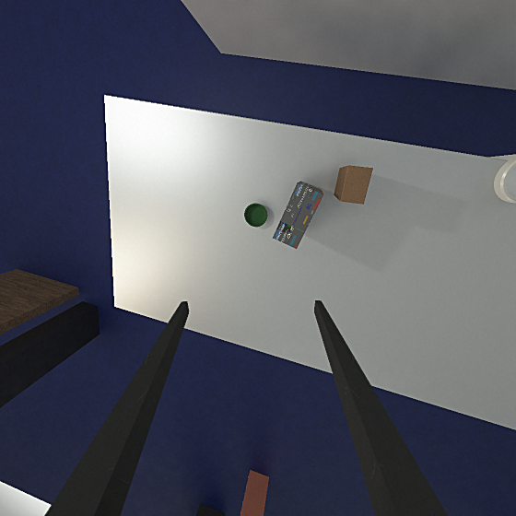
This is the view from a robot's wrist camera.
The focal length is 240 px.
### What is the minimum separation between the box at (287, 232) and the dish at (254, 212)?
3.7 centimetres

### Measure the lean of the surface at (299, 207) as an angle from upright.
90 deg

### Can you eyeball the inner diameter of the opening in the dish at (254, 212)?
5.1 centimetres

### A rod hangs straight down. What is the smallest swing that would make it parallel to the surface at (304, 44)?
0 deg

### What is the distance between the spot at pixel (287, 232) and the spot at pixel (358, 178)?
14.6 centimetres

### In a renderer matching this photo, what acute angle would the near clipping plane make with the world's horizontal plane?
23 deg

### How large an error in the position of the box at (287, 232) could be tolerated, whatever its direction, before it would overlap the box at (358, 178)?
2.9 centimetres

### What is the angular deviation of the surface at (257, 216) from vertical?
89 deg

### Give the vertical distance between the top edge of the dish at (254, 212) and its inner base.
1.2 centimetres

